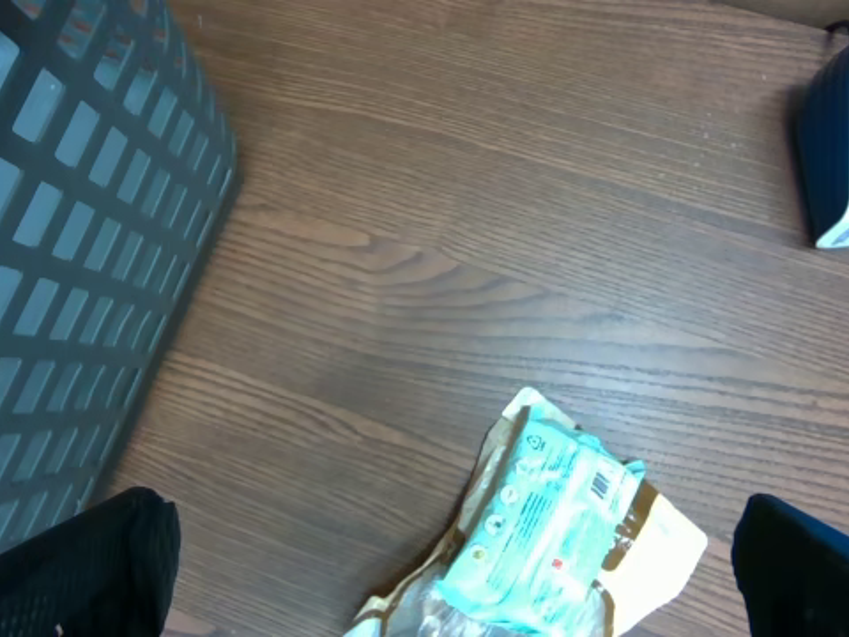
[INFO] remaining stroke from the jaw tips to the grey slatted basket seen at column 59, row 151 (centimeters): 16.3
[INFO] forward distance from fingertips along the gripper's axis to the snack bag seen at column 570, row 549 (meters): 0.171
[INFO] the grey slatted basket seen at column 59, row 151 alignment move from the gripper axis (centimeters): 15.4 to the left and 3.3 up
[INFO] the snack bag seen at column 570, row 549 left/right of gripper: right
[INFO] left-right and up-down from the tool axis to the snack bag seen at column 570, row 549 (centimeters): 7.3 to the right and 19.5 down
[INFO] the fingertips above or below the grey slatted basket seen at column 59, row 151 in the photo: below
